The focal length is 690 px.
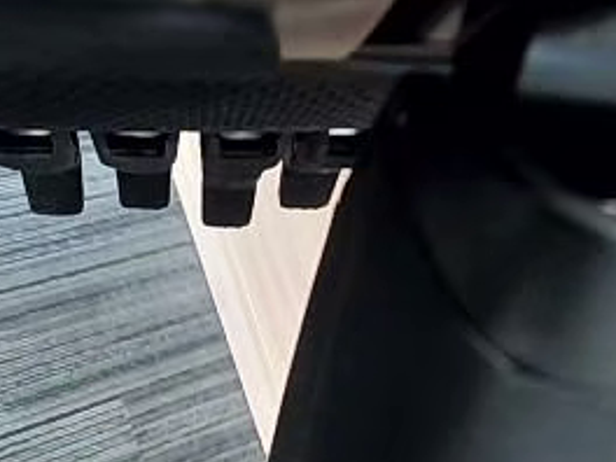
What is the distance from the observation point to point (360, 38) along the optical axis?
6.0 centimetres

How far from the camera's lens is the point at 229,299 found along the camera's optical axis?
0.66m

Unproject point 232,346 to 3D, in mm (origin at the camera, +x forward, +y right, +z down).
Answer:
(670, -73, 111)

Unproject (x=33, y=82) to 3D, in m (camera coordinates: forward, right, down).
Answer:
(0.068, -0.027, -0.015)

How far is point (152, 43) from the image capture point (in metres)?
0.06

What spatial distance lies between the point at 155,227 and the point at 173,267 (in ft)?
0.14

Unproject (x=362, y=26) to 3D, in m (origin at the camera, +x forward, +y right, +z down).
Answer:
(0.058, 0.004, -0.015)

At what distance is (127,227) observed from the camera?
644mm

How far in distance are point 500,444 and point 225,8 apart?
1.46 inches

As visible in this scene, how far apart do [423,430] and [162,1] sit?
3.6 cm

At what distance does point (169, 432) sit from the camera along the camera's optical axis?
61.5cm

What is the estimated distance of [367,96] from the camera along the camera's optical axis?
71mm

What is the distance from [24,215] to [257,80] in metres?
0.58

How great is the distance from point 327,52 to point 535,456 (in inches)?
1.39

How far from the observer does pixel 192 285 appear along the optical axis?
26.19 inches

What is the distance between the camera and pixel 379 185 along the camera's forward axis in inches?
2.15

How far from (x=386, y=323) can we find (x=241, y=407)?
2.074ft

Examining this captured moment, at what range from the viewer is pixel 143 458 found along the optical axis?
1.955 feet
